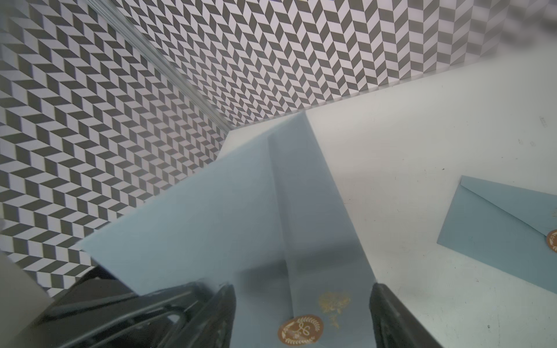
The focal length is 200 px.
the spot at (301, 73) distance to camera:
20 in
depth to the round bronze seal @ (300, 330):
4 in
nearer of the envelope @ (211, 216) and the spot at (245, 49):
the envelope @ (211, 216)
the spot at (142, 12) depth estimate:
19 in
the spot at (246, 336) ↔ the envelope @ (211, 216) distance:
3 in
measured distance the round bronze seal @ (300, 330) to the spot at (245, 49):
22 in
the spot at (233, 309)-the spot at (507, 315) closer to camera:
the spot at (233, 309)
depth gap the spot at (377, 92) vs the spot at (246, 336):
14 in
